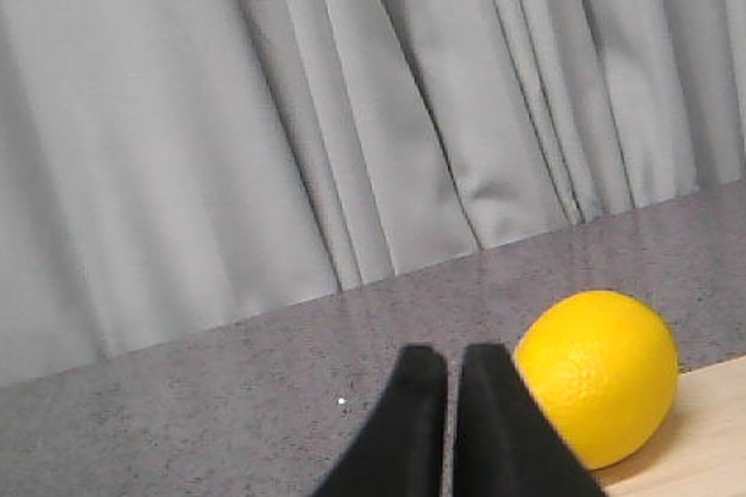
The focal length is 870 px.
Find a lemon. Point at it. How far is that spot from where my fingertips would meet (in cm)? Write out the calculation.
Where the fingertips would meet: pixel (451, 405), depth ≈ 11.6 cm
Lemon: pixel (596, 360), depth ≈ 35.3 cm
Forward = object depth − fingertip depth = 35.3 − 11.6 = 23.7 cm
Right of the fingertips ≈ 5.8 cm
Down from the fingertips ≈ 4.9 cm
Total distance = √(forward² + right² + down²) = √(23.7² + 5.8² + 4.9²) = 24.9 cm
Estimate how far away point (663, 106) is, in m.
0.753
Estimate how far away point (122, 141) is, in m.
0.694
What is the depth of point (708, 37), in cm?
77.1
